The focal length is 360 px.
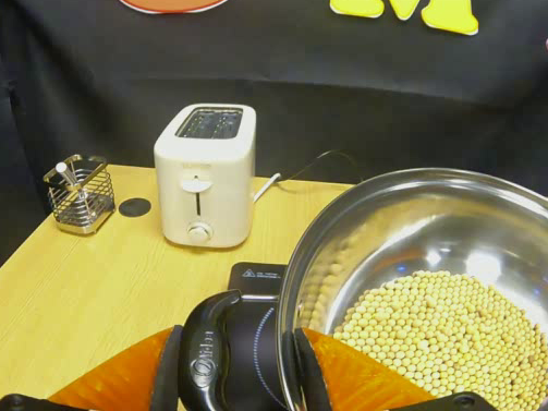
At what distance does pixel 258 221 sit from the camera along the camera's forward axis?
530mm

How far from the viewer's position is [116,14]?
52.5cm

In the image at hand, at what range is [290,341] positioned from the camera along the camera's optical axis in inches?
5.40

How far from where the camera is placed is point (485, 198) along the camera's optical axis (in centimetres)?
25.6

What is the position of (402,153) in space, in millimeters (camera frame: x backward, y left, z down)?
(-728, -287, -127)

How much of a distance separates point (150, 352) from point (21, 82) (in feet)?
2.397

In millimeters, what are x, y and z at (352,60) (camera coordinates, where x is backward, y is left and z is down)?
(-623, -161, -322)

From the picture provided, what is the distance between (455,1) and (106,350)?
2.921ft

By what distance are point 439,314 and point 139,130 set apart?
648 mm

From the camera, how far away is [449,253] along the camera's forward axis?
10.38 inches

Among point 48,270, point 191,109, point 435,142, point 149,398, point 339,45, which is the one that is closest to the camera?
point 149,398

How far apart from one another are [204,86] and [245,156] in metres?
0.317

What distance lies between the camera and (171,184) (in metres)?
0.400

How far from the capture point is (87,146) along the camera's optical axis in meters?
0.670

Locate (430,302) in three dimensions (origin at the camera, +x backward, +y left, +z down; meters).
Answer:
(-0.229, -0.116, 0.082)

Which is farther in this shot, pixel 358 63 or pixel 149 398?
pixel 358 63

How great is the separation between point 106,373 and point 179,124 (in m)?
0.415

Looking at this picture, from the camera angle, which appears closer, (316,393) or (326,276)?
(316,393)

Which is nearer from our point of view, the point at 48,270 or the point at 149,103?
the point at 48,270

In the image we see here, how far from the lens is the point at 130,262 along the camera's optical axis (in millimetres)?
408

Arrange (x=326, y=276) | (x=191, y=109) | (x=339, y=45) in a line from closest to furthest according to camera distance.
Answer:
(x=326, y=276) → (x=191, y=109) → (x=339, y=45)

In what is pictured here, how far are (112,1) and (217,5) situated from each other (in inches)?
8.27

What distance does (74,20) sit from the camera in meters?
0.512
